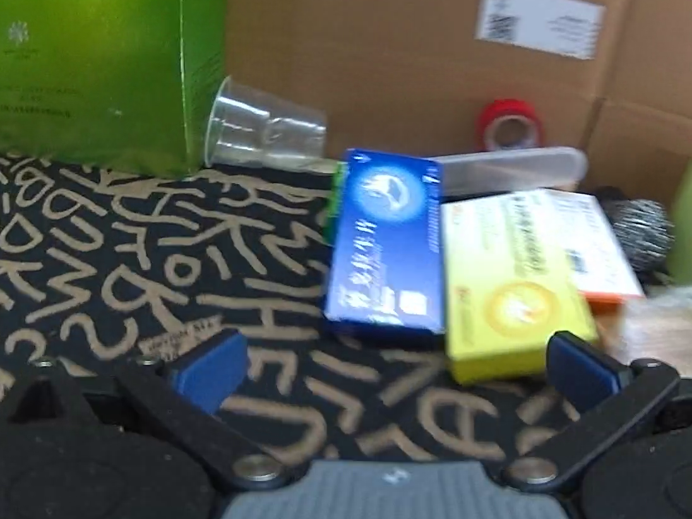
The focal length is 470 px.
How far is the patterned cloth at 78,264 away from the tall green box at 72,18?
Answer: 0.154 m
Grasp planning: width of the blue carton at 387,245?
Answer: 0.055 m
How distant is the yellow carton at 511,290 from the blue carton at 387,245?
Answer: 0.066 m
